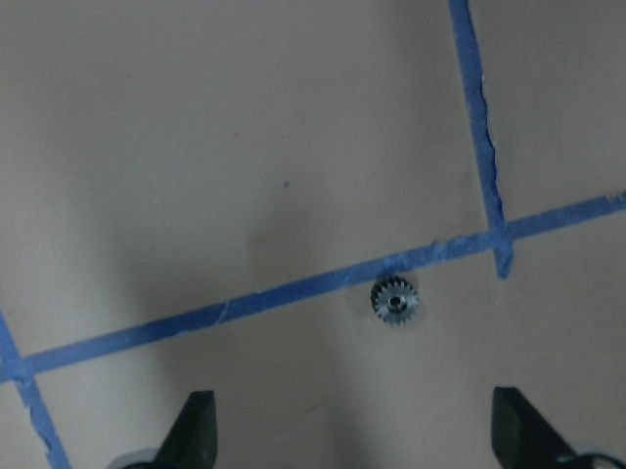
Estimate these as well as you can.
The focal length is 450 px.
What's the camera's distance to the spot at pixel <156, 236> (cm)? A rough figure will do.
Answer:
21 cm
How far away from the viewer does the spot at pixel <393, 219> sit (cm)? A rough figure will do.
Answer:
22 cm
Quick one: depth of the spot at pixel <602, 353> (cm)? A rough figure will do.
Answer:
24 cm
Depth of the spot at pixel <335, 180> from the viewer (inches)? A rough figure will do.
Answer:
8 in
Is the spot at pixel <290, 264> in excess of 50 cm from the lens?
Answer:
no
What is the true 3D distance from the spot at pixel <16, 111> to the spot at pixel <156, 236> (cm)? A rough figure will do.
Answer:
8 cm
